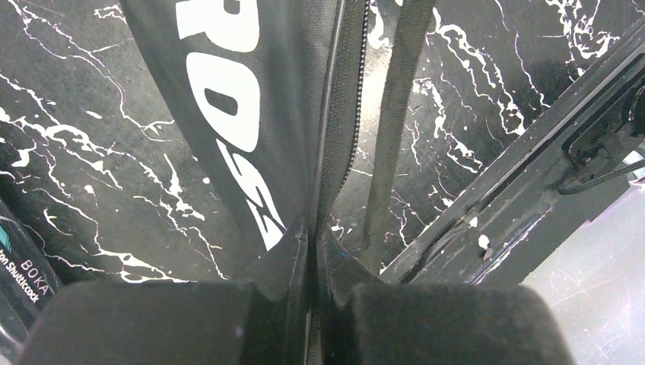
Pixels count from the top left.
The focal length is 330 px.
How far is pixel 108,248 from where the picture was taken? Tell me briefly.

Roughly 0.277 m from the viewpoint.

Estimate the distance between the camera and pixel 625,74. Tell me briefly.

Looks like 0.348 m.

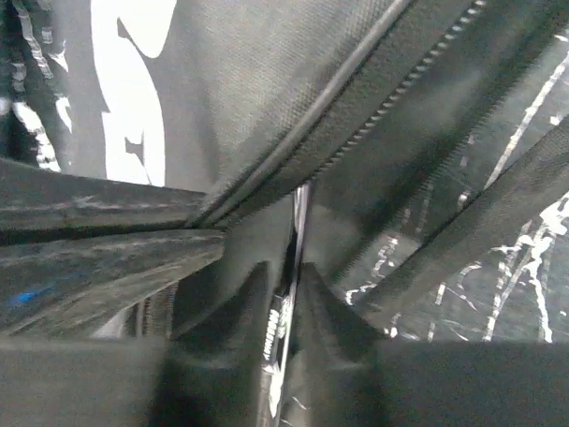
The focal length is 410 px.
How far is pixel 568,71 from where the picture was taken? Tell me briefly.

Roughly 0.119 m from the viewpoint.

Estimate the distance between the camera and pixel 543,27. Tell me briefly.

Looks like 0.117 m.

